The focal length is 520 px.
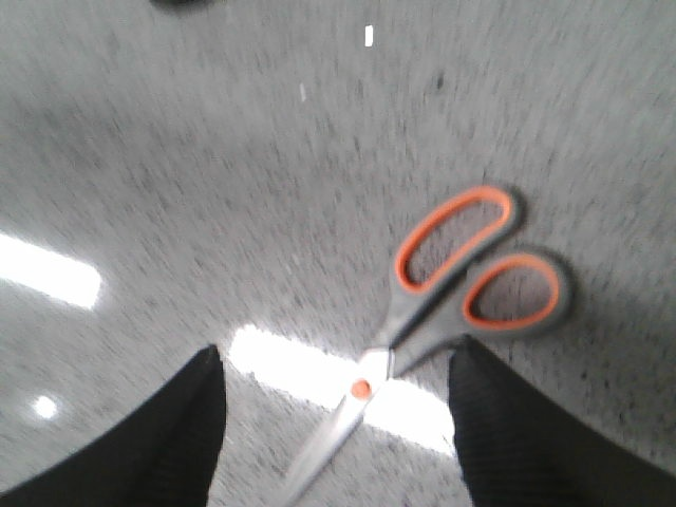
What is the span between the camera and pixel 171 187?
1.039 ft

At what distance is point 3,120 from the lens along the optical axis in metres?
0.378

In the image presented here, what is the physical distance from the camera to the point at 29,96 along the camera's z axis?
37.4 centimetres

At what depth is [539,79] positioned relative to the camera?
0.253m

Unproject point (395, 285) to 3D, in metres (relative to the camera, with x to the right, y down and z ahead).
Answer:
(0.027, 0.022, 0.258)

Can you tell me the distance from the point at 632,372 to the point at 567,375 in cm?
2.5

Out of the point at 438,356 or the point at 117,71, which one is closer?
the point at 438,356

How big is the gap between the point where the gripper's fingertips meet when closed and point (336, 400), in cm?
15.1

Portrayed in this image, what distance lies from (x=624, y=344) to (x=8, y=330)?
359 mm

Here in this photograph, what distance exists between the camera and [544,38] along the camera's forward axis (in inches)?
10.08

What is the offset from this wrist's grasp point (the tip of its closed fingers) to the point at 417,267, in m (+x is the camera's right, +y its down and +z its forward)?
(0.037, -0.019, 0.140)

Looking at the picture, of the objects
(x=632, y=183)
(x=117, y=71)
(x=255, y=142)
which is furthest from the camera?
(x=117, y=71)

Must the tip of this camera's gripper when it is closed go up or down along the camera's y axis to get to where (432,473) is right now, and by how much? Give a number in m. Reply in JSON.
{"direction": "down", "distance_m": 0.075}

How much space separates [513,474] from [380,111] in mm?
224

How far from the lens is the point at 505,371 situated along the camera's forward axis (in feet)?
0.320

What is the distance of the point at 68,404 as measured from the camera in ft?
1.037

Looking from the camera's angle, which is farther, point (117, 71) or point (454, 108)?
point (117, 71)

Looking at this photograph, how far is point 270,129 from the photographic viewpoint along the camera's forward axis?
0.983 ft

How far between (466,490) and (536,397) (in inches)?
6.74

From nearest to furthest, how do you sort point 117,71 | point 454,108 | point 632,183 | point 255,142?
1. point 632,183
2. point 454,108
3. point 255,142
4. point 117,71

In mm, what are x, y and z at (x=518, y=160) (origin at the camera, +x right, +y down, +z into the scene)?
(85, -40, 250)

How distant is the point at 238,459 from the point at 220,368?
0.195 meters

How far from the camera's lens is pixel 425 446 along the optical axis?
24.3cm

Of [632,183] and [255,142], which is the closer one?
[632,183]

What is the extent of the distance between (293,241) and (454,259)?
0.089 m

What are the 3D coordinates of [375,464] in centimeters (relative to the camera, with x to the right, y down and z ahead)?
(1.6, 10.6, 25.0)

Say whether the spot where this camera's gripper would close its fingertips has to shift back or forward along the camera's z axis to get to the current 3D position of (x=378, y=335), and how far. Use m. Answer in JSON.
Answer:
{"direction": "forward", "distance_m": 0.140}
